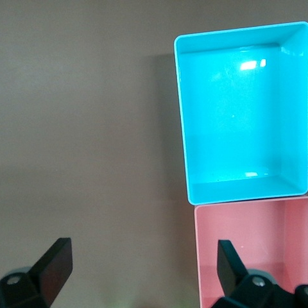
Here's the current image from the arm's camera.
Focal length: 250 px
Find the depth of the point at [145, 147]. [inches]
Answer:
23.0in
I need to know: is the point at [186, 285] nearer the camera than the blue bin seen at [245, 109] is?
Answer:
no
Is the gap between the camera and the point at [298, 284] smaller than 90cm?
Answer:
yes
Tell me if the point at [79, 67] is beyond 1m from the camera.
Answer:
no
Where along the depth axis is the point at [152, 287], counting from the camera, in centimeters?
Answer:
65.3cm
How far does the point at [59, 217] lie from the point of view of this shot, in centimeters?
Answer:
62.9cm
